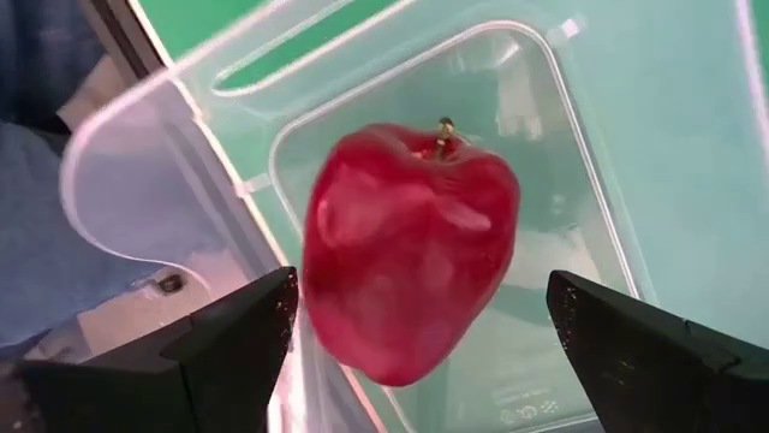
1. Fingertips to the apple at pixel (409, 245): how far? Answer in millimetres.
19 millimetres
